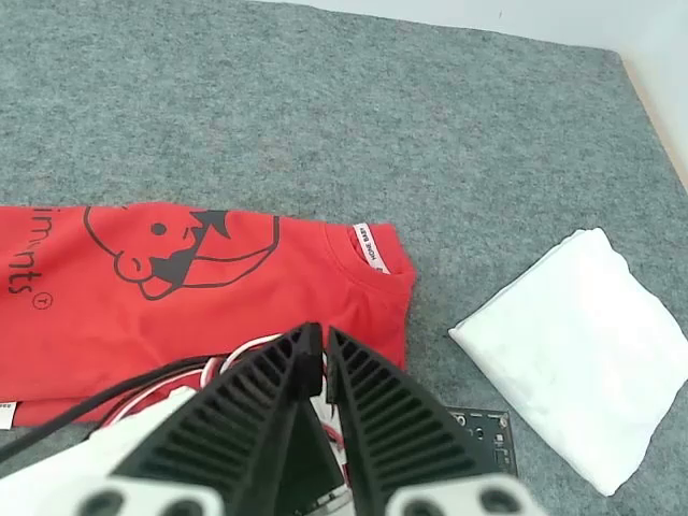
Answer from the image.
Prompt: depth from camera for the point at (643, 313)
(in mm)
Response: Approx. 381 millimetres

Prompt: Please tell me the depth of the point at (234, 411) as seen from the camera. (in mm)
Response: Approx. 96 millimetres

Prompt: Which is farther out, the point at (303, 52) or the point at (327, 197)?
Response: The point at (303, 52)

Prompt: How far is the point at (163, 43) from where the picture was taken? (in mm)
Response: Approx. 438 millimetres

